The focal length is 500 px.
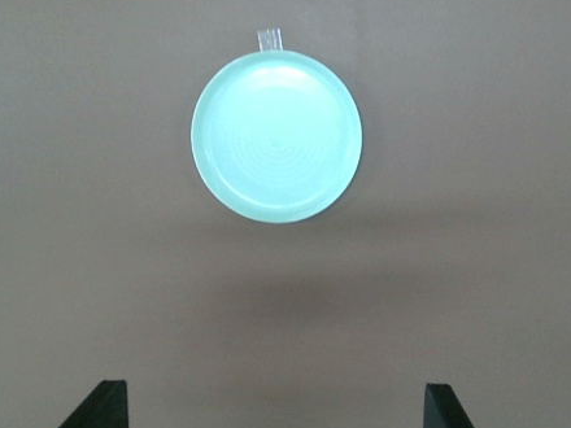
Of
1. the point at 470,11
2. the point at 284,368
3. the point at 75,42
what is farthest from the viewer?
the point at 284,368

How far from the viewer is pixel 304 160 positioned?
1.833 feet

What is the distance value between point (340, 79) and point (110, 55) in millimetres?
253

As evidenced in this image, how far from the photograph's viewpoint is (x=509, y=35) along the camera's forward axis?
1.692 feet

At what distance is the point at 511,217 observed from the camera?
1.817 ft

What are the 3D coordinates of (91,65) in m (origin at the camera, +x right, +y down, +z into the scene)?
(-0.214, -0.164, 0.560)

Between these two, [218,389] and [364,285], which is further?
[218,389]

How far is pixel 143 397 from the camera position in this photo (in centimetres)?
63.8

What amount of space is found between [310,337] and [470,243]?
217 millimetres

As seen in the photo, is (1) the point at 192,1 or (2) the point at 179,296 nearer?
(1) the point at 192,1

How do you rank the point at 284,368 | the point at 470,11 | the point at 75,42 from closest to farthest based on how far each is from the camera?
1. the point at 470,11
2. the point at 75,42
3. the point at 284,368

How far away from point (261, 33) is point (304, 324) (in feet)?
1.102

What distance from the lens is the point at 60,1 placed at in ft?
1.799

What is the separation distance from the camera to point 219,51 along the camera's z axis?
54.6 cm

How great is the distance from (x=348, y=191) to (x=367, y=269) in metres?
0.094

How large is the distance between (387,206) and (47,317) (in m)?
0.431

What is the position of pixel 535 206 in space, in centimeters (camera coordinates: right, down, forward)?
(28.0, -0.8, 54.9)

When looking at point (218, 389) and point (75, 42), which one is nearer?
point (75, 42)

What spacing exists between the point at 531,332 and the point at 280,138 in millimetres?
370

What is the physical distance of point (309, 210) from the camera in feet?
1.847

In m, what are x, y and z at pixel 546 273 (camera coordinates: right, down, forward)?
(0.300, 0.068, 0.563)

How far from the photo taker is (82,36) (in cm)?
55.4

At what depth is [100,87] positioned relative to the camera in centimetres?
56.4
